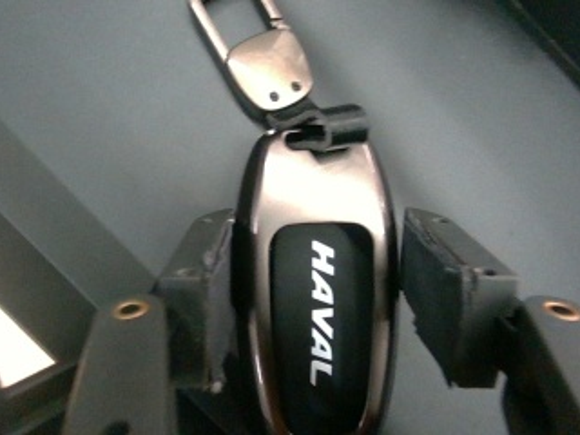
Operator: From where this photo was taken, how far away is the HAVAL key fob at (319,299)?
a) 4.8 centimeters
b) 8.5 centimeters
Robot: b
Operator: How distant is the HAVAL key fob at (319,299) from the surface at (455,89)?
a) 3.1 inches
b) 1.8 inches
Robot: a
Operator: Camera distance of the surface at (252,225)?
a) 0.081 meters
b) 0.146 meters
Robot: a
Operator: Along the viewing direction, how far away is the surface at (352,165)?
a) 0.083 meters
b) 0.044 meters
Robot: a
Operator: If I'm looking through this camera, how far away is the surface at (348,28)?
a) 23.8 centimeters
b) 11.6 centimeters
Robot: b
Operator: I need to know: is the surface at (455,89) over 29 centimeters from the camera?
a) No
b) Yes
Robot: a
